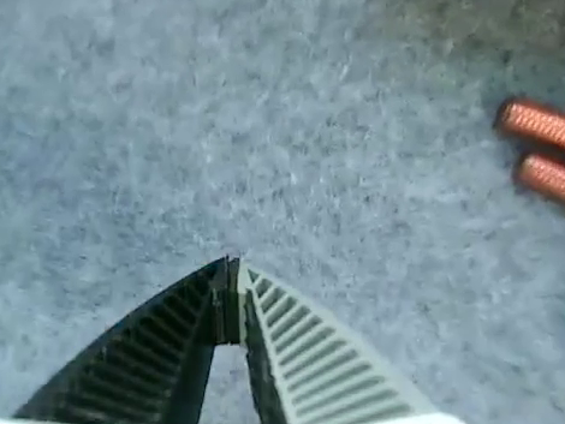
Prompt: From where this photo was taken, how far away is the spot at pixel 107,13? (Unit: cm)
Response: 14.2 centimeters.

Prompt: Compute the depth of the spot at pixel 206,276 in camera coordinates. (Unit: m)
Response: 0.119 meters.

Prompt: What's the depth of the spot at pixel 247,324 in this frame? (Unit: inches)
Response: 4.5 inches.

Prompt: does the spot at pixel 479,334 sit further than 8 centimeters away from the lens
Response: Yes.

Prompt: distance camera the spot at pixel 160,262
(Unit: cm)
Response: 14.7 centimeters.

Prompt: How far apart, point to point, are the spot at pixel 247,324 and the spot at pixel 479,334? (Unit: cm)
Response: 7.0 centimeters.

